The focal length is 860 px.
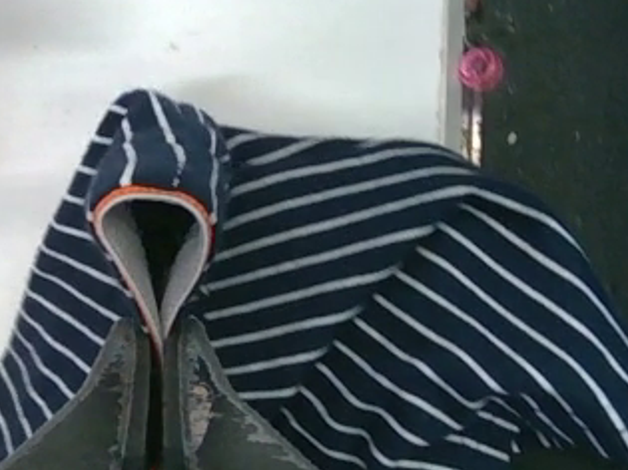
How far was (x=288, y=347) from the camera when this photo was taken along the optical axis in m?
0.17

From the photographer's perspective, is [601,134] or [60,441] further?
[601,134]

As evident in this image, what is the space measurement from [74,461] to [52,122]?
0.491 ft

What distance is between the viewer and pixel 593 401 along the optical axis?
16.3 centimetres

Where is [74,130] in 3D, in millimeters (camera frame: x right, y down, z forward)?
(-62, -27, 214)

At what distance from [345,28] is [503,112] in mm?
38

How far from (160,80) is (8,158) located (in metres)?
0.05

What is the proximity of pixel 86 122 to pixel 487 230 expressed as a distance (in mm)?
103

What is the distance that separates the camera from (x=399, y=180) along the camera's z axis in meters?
0.17

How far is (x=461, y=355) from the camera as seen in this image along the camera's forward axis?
16.9cm

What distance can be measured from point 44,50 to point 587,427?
15.6 cm

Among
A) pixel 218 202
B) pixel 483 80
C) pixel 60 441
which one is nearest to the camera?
pixel 60 441

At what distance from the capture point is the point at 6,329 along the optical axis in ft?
0.71

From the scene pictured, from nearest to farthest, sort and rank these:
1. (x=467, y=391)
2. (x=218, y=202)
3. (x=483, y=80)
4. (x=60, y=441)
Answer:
(x=60, y=441) → (x=218, y=202) → (x=467, y=391) → (x=483, y=80)

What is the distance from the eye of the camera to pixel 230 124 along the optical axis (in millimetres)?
199

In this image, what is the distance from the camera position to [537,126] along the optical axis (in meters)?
0.19

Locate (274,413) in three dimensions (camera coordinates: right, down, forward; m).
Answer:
(-0.009, 0.036, 0.176)

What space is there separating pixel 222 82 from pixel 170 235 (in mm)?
66

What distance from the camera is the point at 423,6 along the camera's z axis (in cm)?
18.7

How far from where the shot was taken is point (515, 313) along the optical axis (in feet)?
0.55

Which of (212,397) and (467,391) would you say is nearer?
(212,397)

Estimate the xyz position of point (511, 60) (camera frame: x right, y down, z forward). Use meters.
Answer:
(0.041, -0.038, 0.195)

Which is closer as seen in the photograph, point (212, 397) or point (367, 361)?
point (212, 397)
